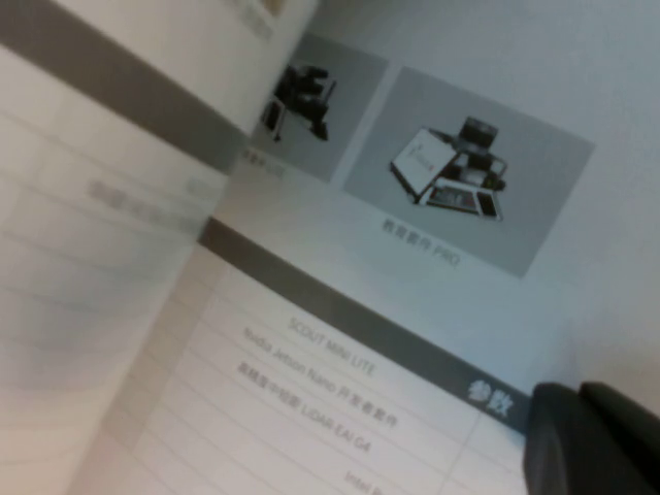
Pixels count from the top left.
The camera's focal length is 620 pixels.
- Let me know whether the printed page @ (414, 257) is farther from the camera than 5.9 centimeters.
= Yes
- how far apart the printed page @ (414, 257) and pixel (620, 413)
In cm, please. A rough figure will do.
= 5
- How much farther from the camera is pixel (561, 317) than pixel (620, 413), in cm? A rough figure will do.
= 2
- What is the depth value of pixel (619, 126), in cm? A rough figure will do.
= 12
